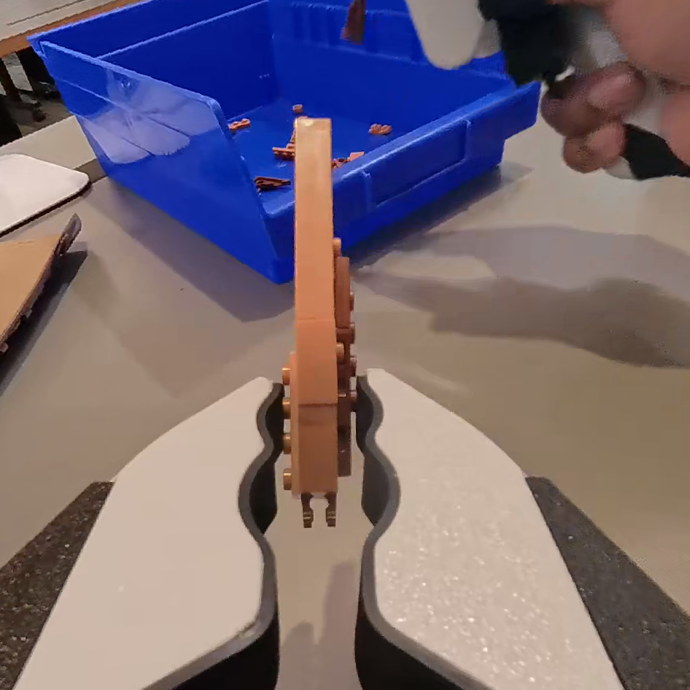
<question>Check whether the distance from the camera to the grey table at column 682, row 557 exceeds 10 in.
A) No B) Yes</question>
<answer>A</answer>
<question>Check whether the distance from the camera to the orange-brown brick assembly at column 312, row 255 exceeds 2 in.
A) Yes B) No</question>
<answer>A</answer>
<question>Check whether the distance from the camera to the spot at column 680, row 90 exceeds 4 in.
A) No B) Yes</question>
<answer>B</answer>
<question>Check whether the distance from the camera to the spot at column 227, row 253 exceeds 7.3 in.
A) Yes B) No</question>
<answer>A</answer>
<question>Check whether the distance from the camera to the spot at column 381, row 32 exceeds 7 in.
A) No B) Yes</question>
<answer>B</answer>
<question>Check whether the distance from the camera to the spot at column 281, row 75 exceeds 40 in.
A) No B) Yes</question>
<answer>A</answer>
